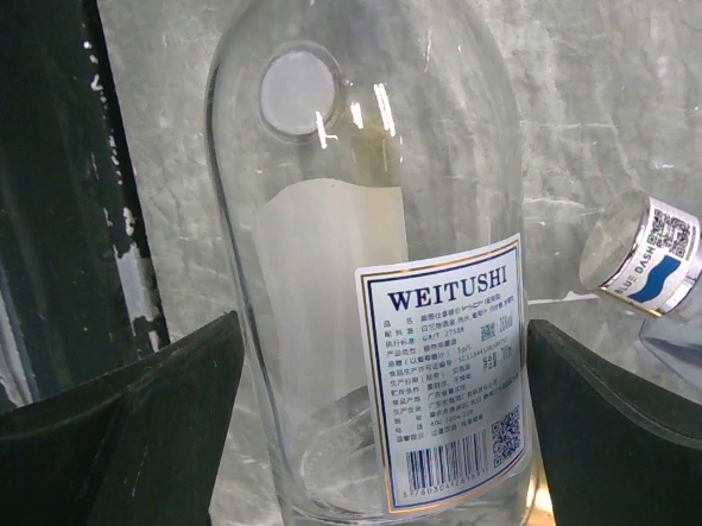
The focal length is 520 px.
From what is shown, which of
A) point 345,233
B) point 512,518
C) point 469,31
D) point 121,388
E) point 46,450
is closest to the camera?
point 46,450

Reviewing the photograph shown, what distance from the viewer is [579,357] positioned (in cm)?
10.0

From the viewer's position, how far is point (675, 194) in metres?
0.185

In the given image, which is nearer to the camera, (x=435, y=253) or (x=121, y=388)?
(x=121, y=388)

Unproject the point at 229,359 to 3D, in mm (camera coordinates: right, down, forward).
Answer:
(-29, 24, 130)

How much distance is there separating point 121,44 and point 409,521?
0.196 metres

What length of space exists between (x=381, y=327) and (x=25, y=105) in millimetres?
183

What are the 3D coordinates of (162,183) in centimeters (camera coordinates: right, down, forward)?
(-7.5, -3.2, 21.6)

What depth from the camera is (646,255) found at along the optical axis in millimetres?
132

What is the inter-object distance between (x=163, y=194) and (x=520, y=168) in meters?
0.142

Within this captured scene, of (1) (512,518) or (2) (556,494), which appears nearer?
(2) (556,494)

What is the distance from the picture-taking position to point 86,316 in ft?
0.759

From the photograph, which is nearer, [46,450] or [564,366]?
[46,450]

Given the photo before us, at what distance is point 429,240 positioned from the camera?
11.8cm

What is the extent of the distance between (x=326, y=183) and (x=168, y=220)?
12.2 cm

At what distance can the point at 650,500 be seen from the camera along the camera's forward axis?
0.060m

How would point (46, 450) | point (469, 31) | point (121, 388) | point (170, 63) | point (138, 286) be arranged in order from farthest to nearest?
point (138, 286) → point (170, 63) → point (469, 31) → point (121, 388) → point (46, 450)

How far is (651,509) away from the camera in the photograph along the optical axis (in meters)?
0.060

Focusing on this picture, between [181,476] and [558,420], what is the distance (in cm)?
7.5

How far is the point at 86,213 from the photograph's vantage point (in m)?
0.221

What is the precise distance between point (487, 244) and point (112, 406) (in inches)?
3.37

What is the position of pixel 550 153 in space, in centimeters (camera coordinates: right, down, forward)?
(7.6, -4.2, 19.0)

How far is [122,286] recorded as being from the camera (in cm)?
22.7
